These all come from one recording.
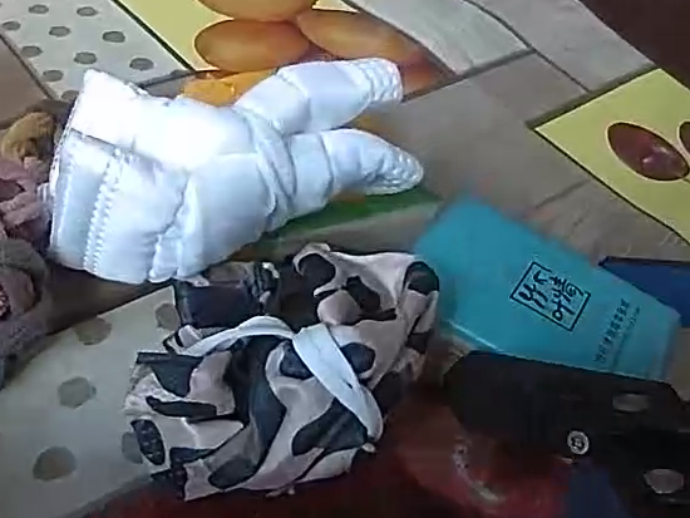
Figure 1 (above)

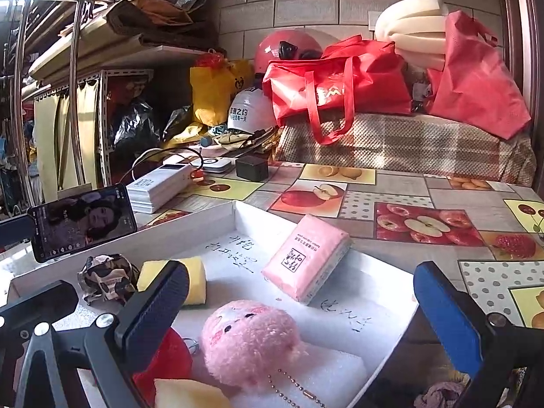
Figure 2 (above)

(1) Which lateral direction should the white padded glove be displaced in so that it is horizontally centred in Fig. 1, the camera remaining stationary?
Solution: right
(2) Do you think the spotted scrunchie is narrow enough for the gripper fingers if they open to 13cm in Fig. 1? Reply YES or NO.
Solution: YES
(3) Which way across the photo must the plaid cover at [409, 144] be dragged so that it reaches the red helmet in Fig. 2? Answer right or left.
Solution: left
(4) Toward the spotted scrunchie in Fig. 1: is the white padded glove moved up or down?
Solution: down
